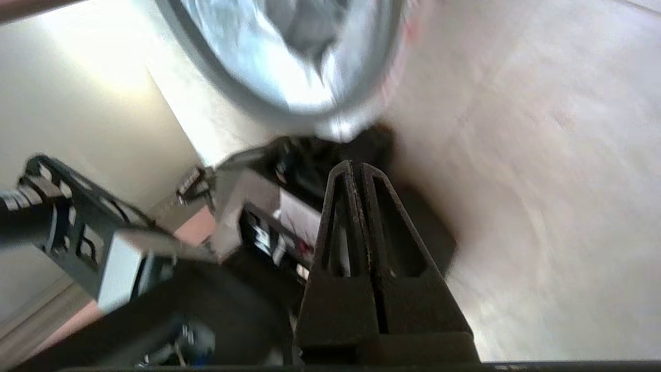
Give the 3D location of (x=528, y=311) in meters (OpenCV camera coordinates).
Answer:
(0.417, 0.256, 0.697)

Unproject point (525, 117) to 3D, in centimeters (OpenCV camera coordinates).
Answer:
(26.8, -10.0, 45.3)

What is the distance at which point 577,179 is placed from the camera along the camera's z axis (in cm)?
46.7

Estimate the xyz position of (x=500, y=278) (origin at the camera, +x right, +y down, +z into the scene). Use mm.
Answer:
(353, 184, 686)

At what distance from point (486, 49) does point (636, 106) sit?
7.03 inches

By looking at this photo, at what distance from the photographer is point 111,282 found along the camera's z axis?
16.67 inches

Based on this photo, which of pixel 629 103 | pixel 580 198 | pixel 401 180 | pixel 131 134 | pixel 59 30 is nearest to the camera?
pixel 629 103

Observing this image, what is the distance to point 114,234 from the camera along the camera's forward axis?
0.412 meters

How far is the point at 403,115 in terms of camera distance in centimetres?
57.0

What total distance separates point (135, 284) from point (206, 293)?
0.090 metres

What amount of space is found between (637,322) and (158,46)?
1.183 metres

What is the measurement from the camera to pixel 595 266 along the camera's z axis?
21.16 inches

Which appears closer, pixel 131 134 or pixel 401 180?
pixel 401 180

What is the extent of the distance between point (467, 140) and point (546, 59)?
0.525 ft

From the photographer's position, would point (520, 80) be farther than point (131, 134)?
No

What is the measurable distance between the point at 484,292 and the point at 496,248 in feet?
0.515

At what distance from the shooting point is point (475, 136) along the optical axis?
0.516m

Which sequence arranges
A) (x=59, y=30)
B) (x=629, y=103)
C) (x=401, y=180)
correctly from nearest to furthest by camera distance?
(x=629, y=103) < (x=401, y=180) < (x=59, y=30)

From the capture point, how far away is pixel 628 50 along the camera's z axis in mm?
349

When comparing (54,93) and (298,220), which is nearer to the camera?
(298,220)

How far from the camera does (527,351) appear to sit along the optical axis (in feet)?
2.584

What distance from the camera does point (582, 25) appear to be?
1.172 feet

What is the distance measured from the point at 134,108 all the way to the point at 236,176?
72.1 cm
